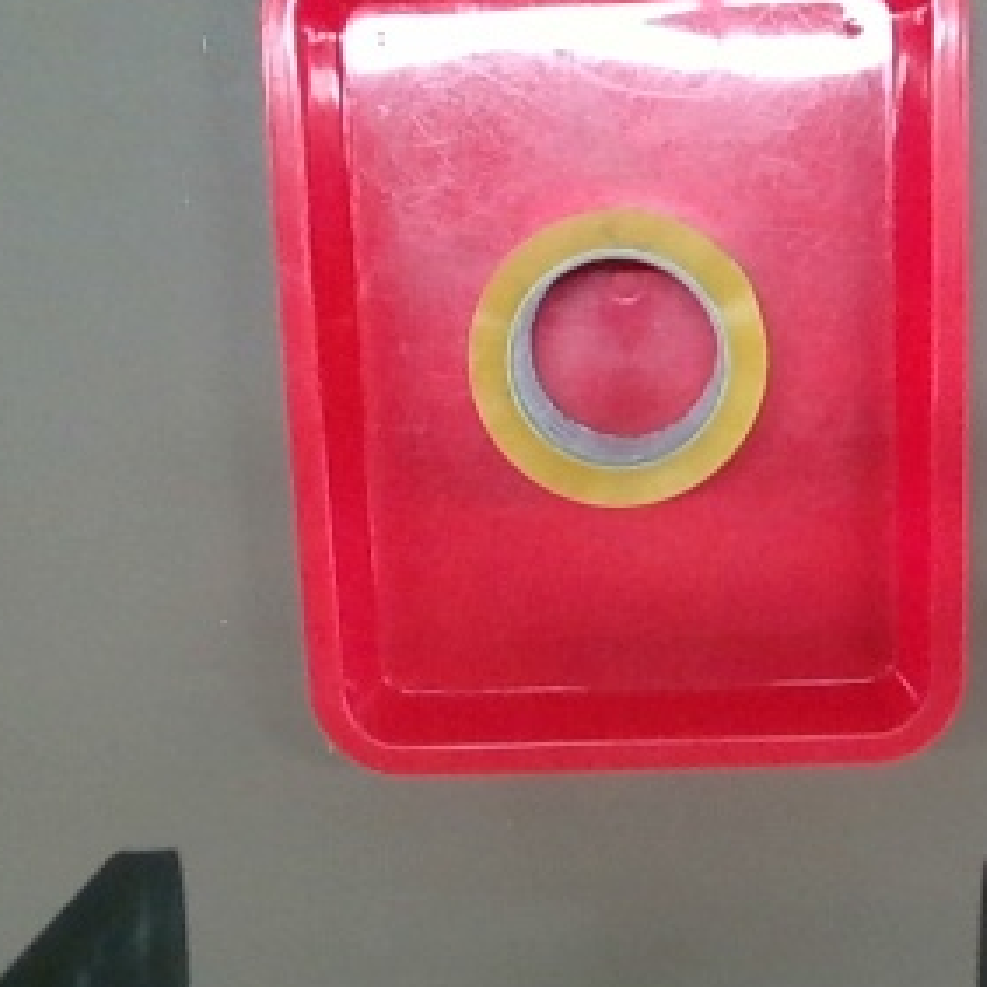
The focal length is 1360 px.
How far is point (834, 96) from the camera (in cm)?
53.9
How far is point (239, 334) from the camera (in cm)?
55.4
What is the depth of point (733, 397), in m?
0.510
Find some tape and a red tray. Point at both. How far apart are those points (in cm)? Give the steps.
Tape: pixel (600, 467), depth ~ 51.1 cm
Red tray: pixel (624, 176), depth ~ 54.4 cm
Gap in the image plane ~ 11.5 cm
Depth gap = 54.4 - 51.1 = 3.3 cm
Distance = sqrt(gap in the image plane**2 + depth gap**2) = sqrt(11.5**2 + 3.3**2) = 12.0 cm
